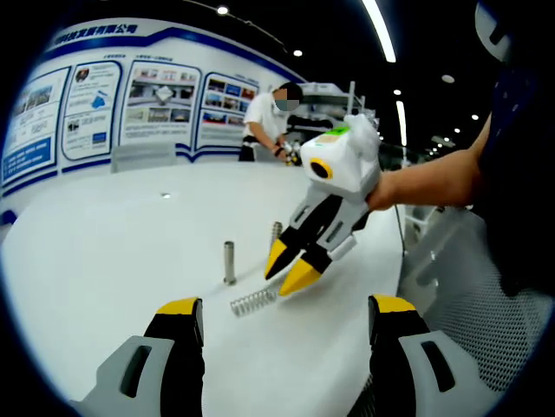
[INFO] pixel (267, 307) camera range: 19 centimetres
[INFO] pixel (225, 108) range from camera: 217 centimetres
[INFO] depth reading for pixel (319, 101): 239 centimetres
